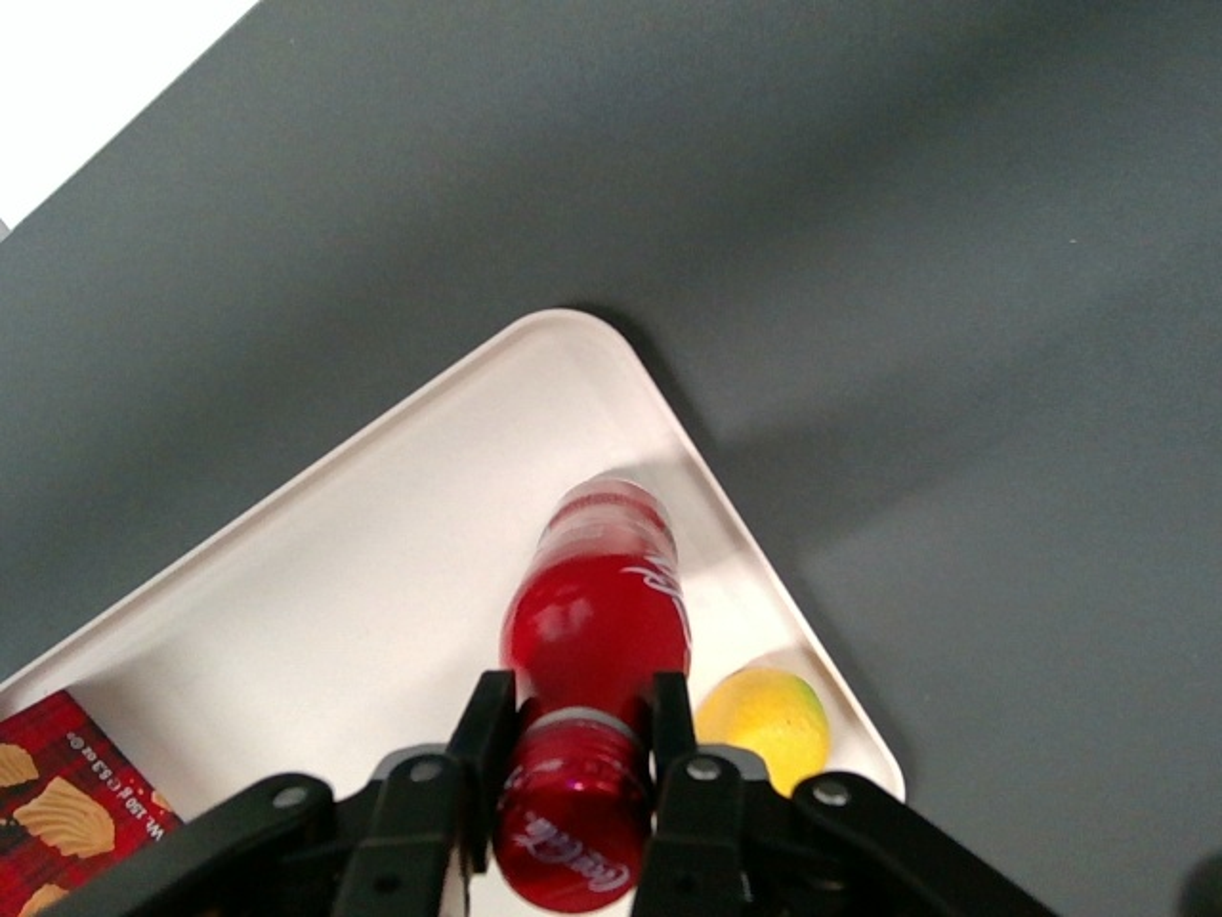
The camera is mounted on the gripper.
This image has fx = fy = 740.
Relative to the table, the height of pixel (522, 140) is 0.000 meters.
